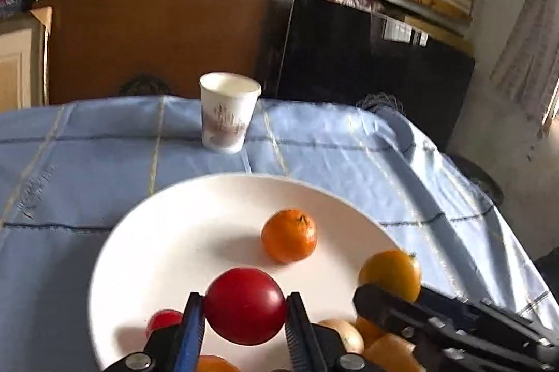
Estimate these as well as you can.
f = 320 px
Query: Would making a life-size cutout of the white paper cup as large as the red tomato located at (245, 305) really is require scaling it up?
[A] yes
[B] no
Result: B
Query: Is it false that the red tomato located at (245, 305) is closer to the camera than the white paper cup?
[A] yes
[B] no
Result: B
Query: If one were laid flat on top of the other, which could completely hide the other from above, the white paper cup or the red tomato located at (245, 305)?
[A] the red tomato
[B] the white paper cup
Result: B
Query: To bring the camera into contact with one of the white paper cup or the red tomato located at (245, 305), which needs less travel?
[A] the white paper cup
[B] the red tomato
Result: B
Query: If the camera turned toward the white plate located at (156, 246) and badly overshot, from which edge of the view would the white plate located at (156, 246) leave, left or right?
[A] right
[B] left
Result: A
